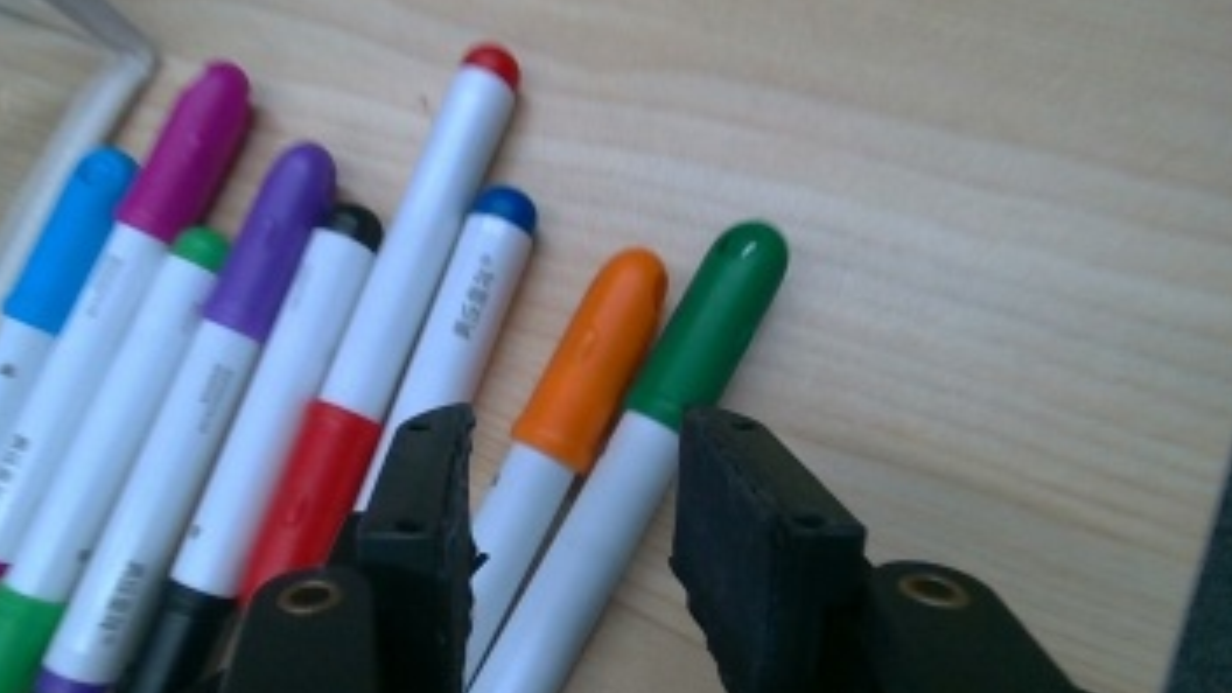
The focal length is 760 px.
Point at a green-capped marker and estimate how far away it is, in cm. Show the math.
Pixel: (698, 348)
Endpoints: (568, 513), (633, 548)
Span in pixels = √((633 - 568)² + (548 - 513)²) = 74 px
Real span ≈ 1.4 cm
Depth = focal length · real span / span in pixels = 760 · 1.4 / 74 = 14.4 cm
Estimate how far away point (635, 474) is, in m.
0.148
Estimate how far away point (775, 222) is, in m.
0.167
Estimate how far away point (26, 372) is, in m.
0.176
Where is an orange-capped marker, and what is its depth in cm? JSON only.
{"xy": [558, 428], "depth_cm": 15.1}
